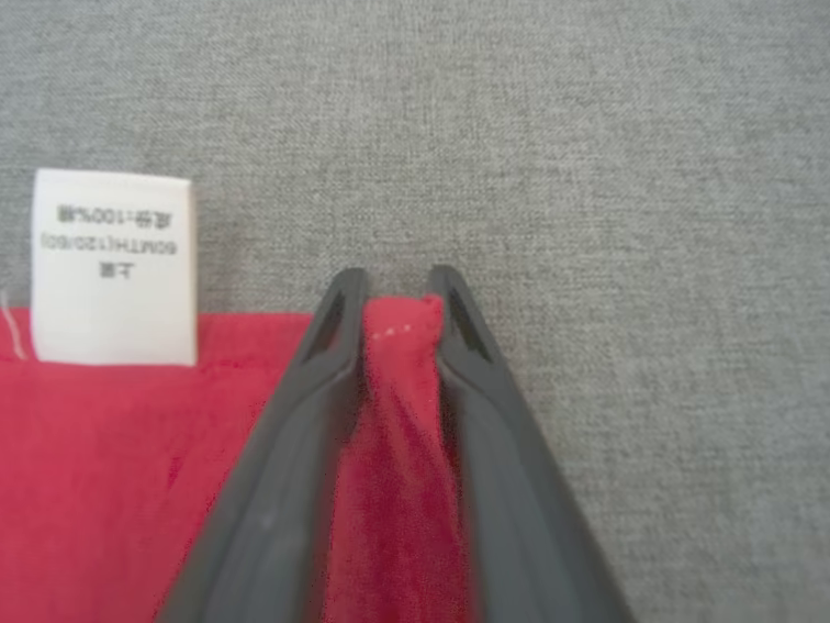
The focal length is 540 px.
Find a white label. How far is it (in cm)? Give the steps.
Location: (114, 218)
Edge pixels: (32, 266), (195, 268)
Size in pixels = sqrt((195 - 32)**2 + (268 - 266)**2) = 163 px
Actual size ~ 2.6 cm
Distance from the camera = focal length * actual size / size in pixels = 540 * 2.6 / 163 = 8.6 cm
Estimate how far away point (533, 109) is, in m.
0.123
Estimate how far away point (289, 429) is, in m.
0.071
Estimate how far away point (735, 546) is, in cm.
8.8
